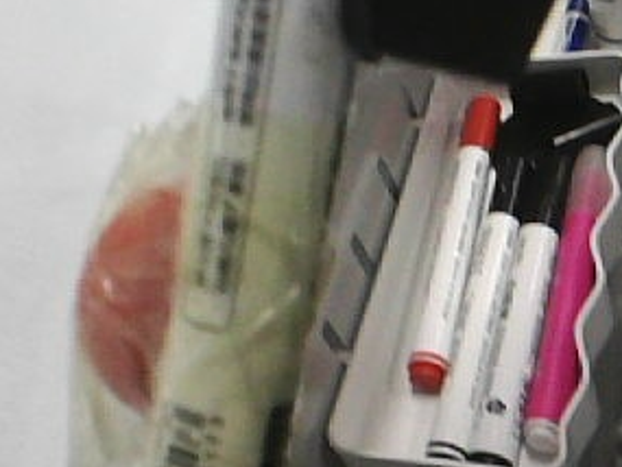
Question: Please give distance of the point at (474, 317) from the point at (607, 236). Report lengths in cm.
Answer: approx. 5.9 cm

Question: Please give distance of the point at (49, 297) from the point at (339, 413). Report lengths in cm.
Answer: approx. 17.1 cm

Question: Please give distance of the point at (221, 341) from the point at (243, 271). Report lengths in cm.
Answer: approx. 0.7 cm

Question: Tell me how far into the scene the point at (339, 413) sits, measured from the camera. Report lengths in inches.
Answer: approx. 15.2 in

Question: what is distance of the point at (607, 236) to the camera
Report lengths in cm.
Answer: approx. 40.5 cm

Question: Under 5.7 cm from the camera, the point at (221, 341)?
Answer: no

